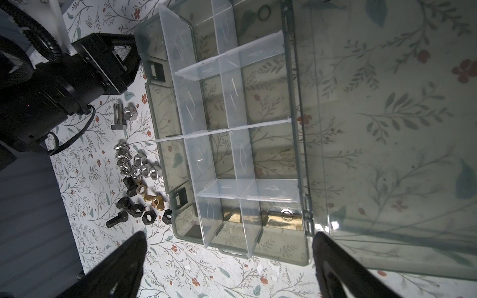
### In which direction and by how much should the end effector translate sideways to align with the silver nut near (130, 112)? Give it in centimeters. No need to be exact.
Just about 19 centimeters left.

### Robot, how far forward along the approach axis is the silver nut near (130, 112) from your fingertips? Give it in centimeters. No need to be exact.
Estimated 26 centimeters.

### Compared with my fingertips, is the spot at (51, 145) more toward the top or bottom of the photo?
The spot at (51, 145) is nearer the top of the photo than the fingertips.

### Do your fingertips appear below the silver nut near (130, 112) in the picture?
Yes.

